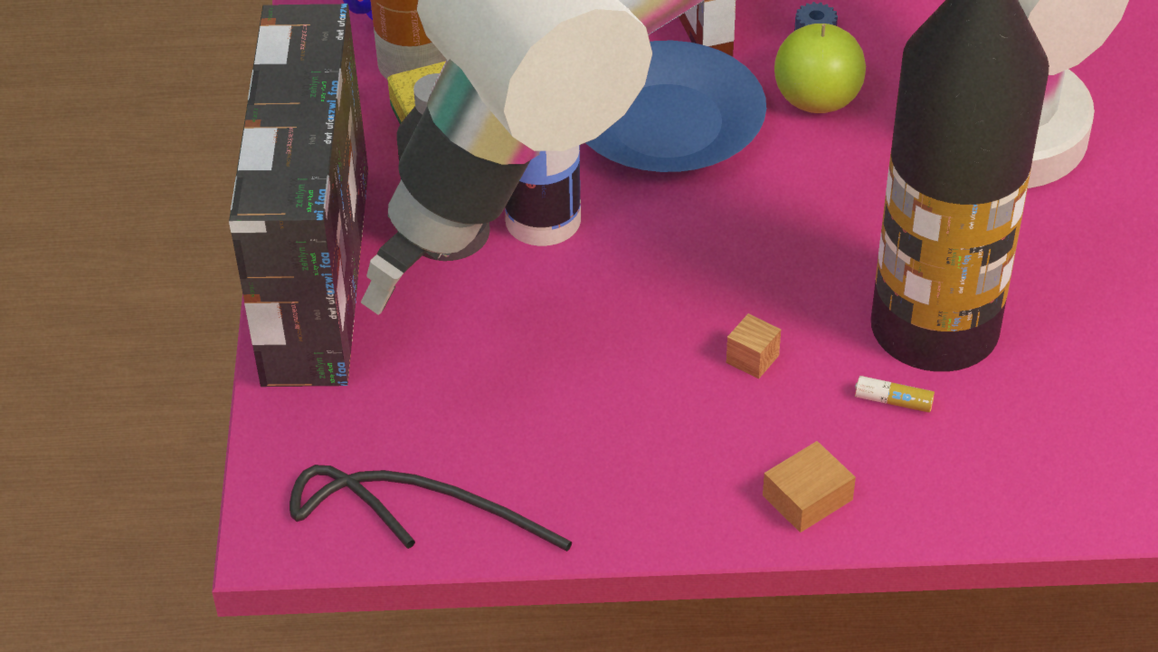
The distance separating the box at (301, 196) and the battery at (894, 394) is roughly 0.41m.
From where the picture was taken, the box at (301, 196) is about 1.34m away.
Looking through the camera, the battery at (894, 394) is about 1.41m away.
